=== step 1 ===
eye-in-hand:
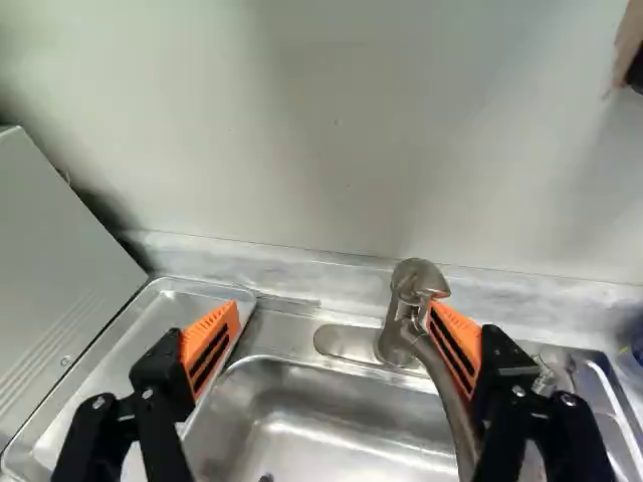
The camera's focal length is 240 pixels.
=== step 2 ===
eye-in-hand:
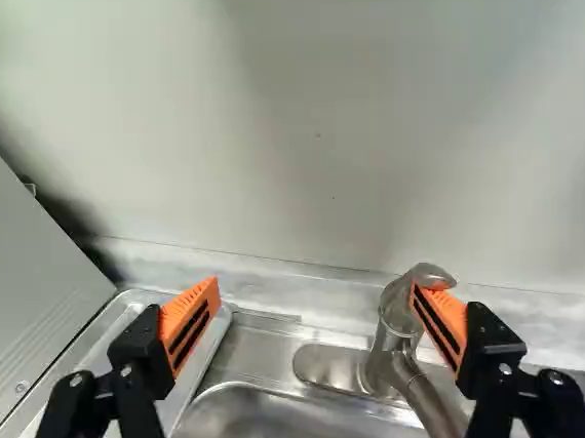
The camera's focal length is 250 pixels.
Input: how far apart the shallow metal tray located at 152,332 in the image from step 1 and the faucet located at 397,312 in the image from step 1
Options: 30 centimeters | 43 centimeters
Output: 43 centimeters
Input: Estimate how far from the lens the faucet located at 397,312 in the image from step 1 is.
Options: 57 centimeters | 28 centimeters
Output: 28 centimeters
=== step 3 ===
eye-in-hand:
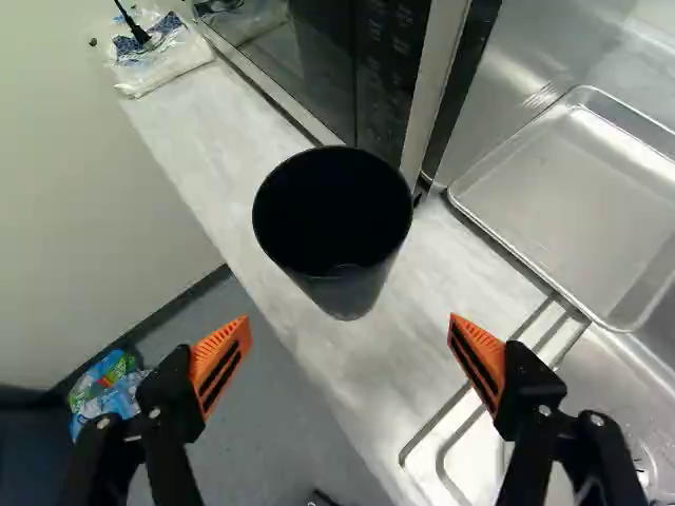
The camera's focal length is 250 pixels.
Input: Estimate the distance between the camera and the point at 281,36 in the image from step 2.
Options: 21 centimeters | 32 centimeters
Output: 21 centimeters
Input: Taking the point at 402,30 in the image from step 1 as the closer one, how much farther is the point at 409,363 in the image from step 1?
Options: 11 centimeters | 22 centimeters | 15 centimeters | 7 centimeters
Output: 15 centimeters
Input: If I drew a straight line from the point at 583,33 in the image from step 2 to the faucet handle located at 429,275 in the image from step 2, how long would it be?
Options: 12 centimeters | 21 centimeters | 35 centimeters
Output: 21 centimeters
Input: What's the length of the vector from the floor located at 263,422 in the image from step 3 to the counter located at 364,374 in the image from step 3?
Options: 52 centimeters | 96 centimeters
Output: 96 centimeters
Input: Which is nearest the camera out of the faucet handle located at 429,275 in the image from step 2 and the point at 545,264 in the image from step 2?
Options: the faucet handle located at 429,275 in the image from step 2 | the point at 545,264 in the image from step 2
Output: the faucet handle located at 429,275 in the image from step 2
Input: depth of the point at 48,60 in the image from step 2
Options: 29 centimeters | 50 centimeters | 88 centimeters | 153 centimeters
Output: 29 centimeters
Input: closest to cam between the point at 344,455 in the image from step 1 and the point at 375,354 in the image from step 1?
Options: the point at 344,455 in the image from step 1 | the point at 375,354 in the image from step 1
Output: the point at 375,354 in the image from step 1
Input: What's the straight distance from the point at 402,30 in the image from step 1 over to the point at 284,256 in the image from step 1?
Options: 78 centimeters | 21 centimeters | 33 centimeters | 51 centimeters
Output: 33 centimeters
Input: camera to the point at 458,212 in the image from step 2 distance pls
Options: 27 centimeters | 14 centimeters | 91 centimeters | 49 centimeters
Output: 27 centimeters
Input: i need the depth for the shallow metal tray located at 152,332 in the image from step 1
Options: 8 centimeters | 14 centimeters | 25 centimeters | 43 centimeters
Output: 43 centimeters
